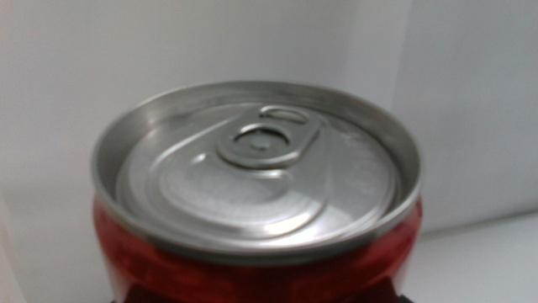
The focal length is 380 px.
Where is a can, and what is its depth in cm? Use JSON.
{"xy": [258, 176], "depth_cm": 16.9}
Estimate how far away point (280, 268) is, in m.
0.15
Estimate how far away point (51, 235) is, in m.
0.20
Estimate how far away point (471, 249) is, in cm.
29.1
